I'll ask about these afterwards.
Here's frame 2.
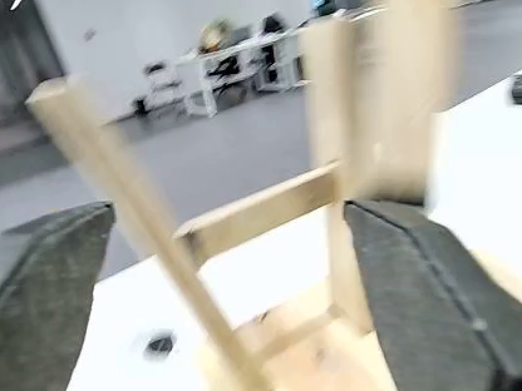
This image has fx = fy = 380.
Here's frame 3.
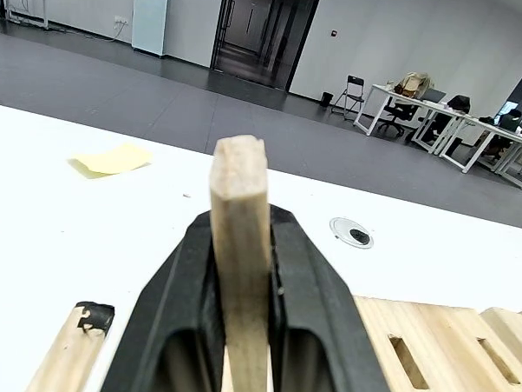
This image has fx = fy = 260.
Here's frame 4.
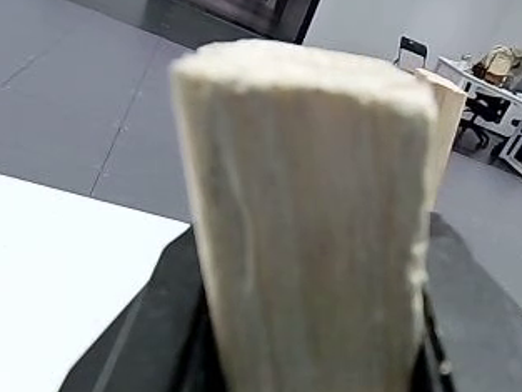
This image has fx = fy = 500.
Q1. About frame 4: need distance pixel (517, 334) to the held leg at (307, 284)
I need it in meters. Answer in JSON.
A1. {"value_m": 0.026}

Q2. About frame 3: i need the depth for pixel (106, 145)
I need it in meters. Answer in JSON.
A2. {"value_m": 0.365}

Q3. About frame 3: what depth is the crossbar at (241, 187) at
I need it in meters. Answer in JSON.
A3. {"value_m": 0.058}

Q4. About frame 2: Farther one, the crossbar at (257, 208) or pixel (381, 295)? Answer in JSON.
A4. {"value": "crossbar at (257, 208)"}

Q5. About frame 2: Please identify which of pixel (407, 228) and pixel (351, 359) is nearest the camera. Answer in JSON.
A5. {"value": "pixel (407, 228)"}

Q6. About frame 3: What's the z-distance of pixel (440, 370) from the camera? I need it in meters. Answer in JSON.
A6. {"value_m": 0.169}

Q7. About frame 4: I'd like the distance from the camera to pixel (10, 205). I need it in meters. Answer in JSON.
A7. {"value_m": 0.428}

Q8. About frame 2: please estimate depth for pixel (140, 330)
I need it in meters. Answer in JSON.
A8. {"value_m": 0.354}

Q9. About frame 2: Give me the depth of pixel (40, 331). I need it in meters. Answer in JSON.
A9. {"value_m": 0.067}

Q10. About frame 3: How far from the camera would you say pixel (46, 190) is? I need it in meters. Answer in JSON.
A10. {"value_m": 0.265}

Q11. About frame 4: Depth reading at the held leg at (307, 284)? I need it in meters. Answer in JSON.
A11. {"value_m": 0.059}

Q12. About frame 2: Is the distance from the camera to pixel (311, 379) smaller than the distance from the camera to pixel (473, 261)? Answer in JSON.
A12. {"value": false}

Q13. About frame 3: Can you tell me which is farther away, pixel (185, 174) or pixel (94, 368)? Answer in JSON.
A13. {"value": "pixel (185, 174)"}

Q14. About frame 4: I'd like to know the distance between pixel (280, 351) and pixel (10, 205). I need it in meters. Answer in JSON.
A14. {"value_m": 0.413}

